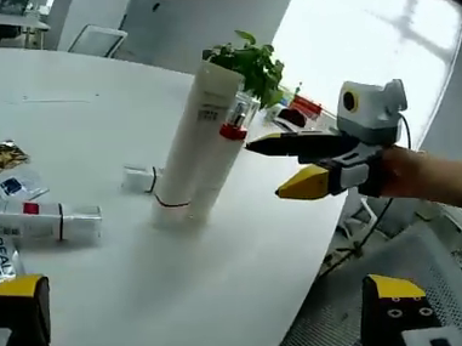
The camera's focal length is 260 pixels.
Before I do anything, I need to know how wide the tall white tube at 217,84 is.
0.039m

